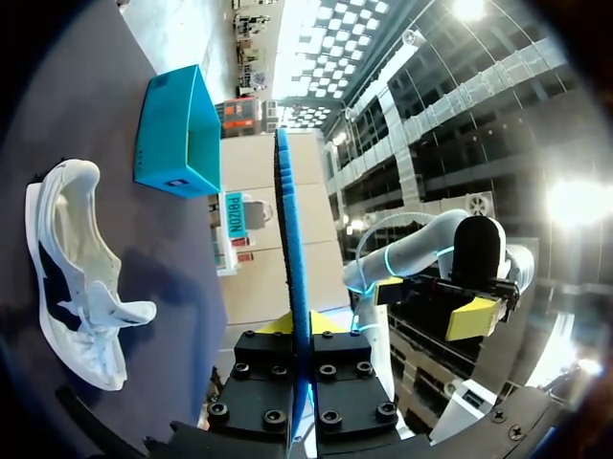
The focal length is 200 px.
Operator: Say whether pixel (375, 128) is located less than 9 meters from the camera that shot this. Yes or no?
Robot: Yes.
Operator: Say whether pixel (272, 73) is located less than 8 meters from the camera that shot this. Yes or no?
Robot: Yes.
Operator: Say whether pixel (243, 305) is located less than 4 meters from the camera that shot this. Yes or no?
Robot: Yes.
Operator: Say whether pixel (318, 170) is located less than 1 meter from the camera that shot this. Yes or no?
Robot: No.
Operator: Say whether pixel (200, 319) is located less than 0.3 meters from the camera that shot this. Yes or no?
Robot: No.
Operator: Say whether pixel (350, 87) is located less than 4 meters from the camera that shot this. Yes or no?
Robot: No.
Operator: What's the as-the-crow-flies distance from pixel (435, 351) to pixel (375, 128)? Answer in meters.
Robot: 6.86 meters.
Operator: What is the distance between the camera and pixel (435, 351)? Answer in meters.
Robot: 3.90 meters.
